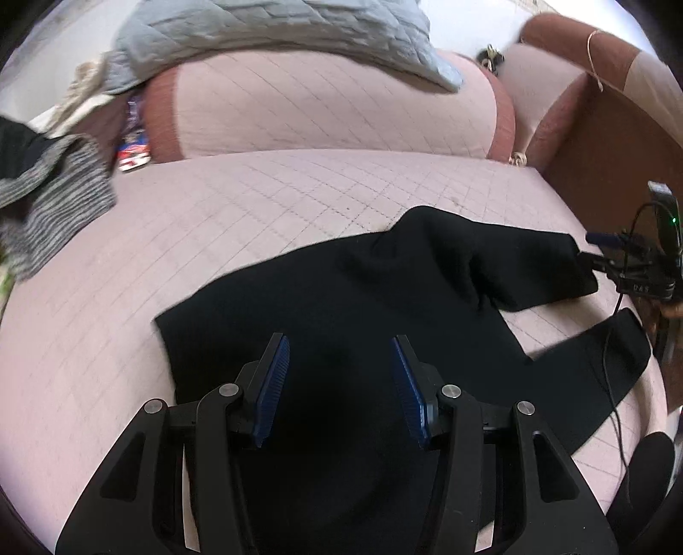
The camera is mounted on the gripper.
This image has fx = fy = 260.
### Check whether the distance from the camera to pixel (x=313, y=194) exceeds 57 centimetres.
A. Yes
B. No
B.

